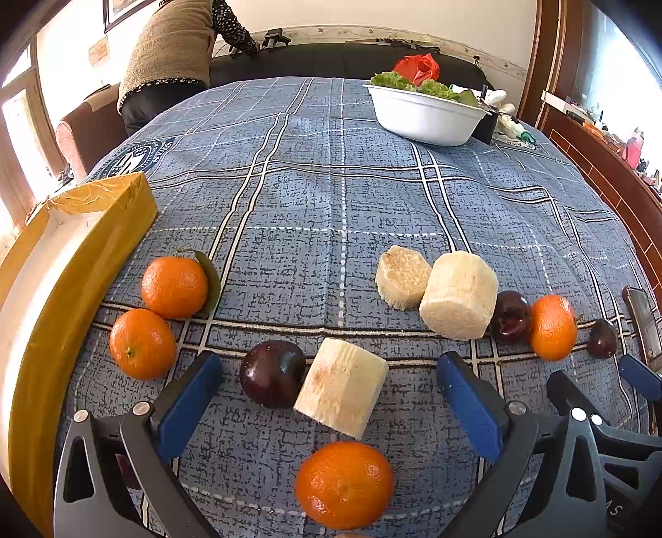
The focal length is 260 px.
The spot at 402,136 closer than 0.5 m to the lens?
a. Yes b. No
a
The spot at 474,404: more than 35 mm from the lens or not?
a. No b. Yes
b
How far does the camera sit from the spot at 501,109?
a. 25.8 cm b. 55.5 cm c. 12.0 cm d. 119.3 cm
a
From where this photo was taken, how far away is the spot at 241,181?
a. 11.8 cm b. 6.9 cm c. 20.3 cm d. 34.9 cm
c
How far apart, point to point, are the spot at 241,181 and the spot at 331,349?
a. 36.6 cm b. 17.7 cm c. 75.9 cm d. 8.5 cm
b
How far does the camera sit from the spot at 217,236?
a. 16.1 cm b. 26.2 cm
a
